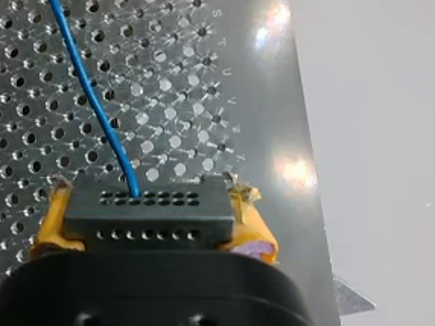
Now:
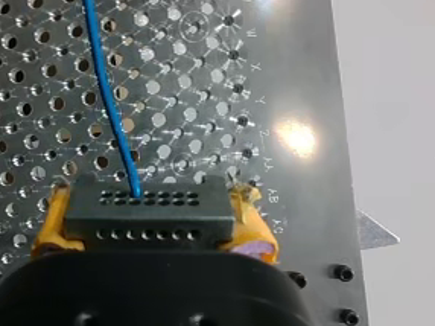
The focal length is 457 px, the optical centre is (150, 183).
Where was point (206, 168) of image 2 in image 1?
hidden
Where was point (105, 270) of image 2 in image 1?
on the gripper
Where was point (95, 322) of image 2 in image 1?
on the gripper
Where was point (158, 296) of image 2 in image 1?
on the gripper
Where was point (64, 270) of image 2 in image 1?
on the gripper
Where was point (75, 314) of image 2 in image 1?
on the gripper
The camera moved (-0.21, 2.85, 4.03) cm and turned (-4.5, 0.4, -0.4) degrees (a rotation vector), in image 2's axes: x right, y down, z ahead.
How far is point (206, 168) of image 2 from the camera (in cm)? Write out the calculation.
Match in image 1: hidden, so can't triangulate
Depth ≈ 30.0 cm
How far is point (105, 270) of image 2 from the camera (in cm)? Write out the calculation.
Match in image 1: it moves with the camera, so can't triangulate
Depth ≈ 8.3 cm
